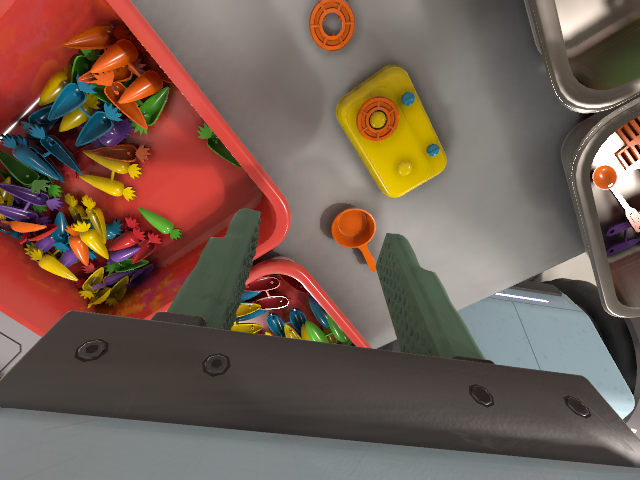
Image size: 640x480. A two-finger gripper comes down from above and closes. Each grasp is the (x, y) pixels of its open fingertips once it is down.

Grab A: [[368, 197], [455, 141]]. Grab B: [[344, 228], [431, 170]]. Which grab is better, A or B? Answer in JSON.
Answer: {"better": "A", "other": "finger_hits_object"}

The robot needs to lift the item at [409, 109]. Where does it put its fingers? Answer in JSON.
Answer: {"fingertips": [[350, 164], [437, 106]]}

